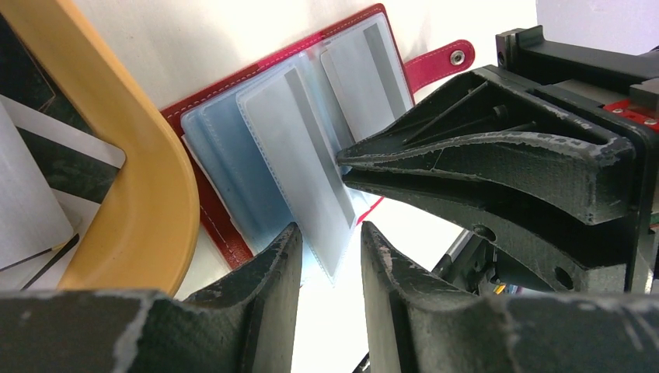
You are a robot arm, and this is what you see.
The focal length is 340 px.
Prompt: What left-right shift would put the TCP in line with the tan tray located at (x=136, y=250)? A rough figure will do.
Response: I'd say 0.06 m left.

